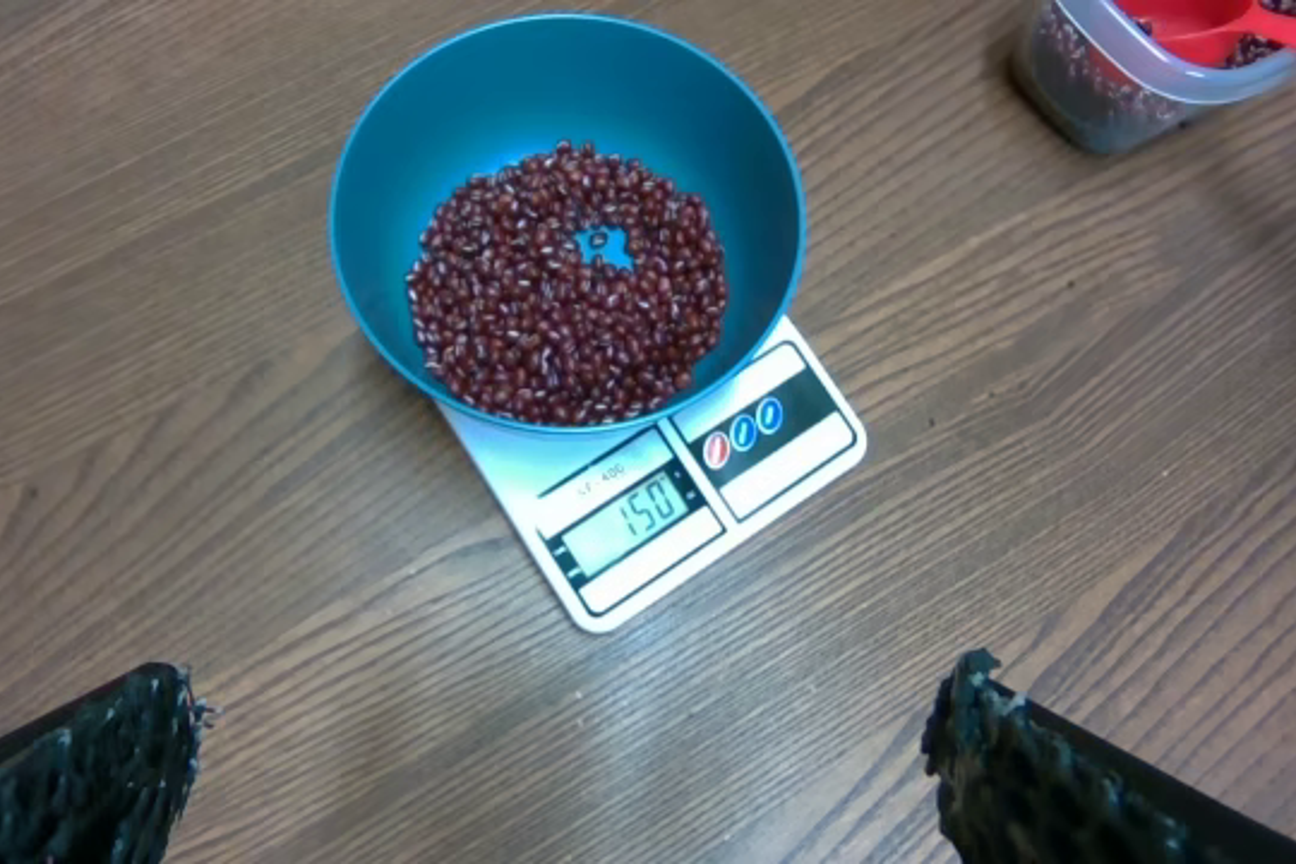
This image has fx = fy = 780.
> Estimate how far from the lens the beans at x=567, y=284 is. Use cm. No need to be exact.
32 centimeters.
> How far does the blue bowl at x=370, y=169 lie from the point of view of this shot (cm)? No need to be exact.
That's 29 centimeters.
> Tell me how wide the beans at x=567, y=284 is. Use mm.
Around 133 millimeters, I'd say.
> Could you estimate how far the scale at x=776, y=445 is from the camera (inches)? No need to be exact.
Close to 13 inches.
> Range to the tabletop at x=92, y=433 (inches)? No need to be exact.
14 inches.
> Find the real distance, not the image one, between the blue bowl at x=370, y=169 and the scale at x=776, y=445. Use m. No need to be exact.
My estimate is 0.20 meters.
